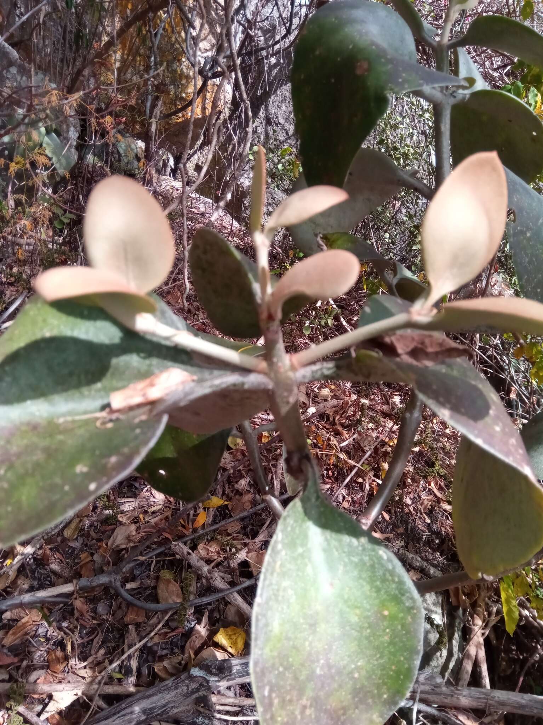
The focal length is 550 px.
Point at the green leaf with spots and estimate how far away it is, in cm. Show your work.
Position in the image: (431, 383)
Endpoints: (359, 325), (529, 466)
Span in the image = √((529 - 359)² + (466 - 325)²) = 221 px
Real span ≈ 8.0 cm
Depth = focal length × real span / span in the image = 550 × 8.0 / 221 = 19.9 cm
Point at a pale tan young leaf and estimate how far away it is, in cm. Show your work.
Position in the image: (464, 222)
Endpoints: (433, 301), (491, 152)
Span in the image = √((491 - 433)² + (301 - 152)²) = 160 px
Real span ≈ 5.1 cm
Depth = focal length × real span / span in the image = 550 × 5.1 / 160 = 17.5 cm
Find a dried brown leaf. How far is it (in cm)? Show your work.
Position in the image: (419, 347)
Endpoints: (370, 343), (469, 351)
Span in the image = √((469 - 370)² + (351 - 343)²) = 99 px
Real span ≈ 3.8 cm
Depth = focal length × real span / span in the image = 550 × 3.8 / 99 = 21.1 cm
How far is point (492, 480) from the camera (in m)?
0.249
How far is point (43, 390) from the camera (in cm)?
20.2
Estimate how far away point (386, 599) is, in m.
0.230
